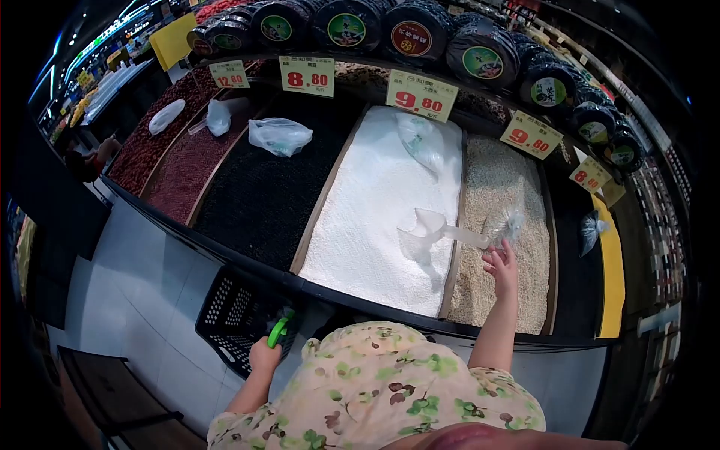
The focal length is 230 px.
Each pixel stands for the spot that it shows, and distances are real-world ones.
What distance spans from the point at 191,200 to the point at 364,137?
0.66 m

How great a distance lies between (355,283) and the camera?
0.57 m

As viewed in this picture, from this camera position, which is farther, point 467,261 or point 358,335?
point 467,261

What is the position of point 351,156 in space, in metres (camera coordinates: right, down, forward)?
(-0.023, -0.207, 0.720)

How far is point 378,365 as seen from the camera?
10.56 inches

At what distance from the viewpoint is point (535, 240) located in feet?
2.08

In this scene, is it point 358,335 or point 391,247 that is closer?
point 358,335

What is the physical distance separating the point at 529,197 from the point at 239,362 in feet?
4.22

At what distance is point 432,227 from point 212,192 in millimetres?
707

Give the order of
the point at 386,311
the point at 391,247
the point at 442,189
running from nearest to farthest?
the point at 386,311, the point at 391,247, the point at 442,189

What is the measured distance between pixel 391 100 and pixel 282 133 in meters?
0.38

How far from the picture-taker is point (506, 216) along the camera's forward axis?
1.913 feet

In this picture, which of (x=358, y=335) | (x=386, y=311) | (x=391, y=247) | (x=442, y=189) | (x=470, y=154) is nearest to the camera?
(x=358, y=335)

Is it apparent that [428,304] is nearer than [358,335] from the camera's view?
No

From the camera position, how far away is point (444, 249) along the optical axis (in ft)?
1.98

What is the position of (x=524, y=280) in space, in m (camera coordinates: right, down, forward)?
(0.530, 0.189, 0.576)

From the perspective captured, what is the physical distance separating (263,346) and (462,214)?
0.66 metres

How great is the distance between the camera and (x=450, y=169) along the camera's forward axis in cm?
68.2

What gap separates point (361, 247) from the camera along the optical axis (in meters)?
0.58

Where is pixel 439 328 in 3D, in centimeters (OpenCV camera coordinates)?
(20.4, 27.1, 51.2)

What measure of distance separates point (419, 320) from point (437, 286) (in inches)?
4.09

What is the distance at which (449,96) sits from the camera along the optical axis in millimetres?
601

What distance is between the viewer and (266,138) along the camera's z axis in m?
0.67
